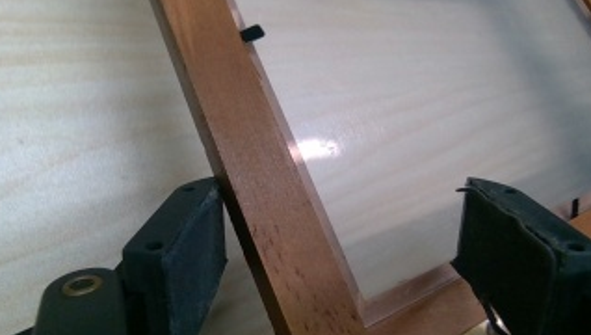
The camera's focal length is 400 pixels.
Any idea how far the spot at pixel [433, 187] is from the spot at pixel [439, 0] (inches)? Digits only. 5.2
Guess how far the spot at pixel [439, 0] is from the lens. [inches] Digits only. 9.8
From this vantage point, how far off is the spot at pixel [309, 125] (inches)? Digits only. 6.5
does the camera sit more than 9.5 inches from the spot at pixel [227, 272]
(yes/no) No
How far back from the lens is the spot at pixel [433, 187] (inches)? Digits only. 7.1
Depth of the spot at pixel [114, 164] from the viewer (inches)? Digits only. 4.9
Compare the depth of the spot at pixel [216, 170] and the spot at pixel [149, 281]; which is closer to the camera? spot at pixel [149, 281]
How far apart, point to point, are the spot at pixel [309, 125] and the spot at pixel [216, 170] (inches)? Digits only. 3.2
